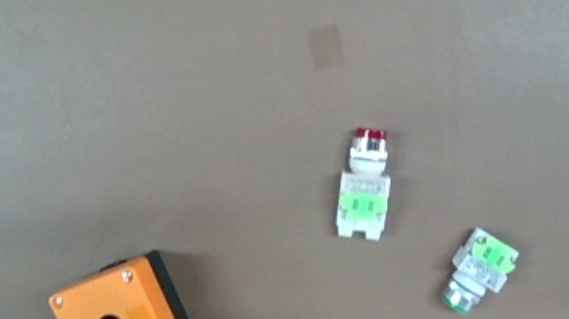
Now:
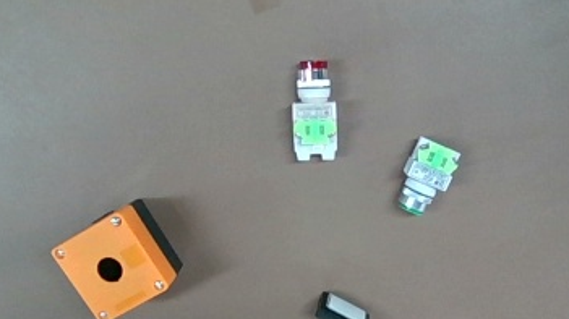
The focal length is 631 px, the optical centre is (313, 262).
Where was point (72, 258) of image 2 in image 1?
[70, 309]
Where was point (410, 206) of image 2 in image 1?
[456, 303]
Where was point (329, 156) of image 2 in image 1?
[374, 235]
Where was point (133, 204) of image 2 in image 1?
[148, 257]
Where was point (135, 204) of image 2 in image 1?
[150, 257]
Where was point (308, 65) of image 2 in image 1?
[366, 133]
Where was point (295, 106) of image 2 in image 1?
[345, 176]
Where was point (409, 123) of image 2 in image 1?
[466, 211]
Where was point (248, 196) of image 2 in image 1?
[277, 265]
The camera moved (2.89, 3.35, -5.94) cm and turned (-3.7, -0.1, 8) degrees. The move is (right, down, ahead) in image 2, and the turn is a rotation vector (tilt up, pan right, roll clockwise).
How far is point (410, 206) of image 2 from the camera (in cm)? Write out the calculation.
In image 1: (456, 303)
Lens distortion: small
Without the rotation = (456, 303) rotated by (3.7, 0.1, -8) degrees = (458, 242)
Disparity in x = 458 - 410 = 48 px
Pixels from centre = 458 - 313 = 145 px
Depth = (focal length * move right - pixels from centre * move ahead) / disparity = (631 * 2.89 - 145 * (-5.94)) / 48 = (1823.59 - (-861.3)) / 48 = 2684.89 / 48 = 55.9 cm
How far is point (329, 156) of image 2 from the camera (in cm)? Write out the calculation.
In image 1: (374, 235)
Lens distortion: small
Without the rotation = (374, 235) rotated by (3.7, 0.1, -8) degrees = (368, 186)
Disparity in x = 368 - 329 = 39 px
Pixels from centre = 368 - 313 = 55 px
Depth = (focal length * move right - pixels from centre * move ahead) / disparity = (631 * 2.89 - 55 * (-5.94)) / 39 = (1823.59 - (-326.7)) / 39 = 2150.29 / 39 = 55.1 cm
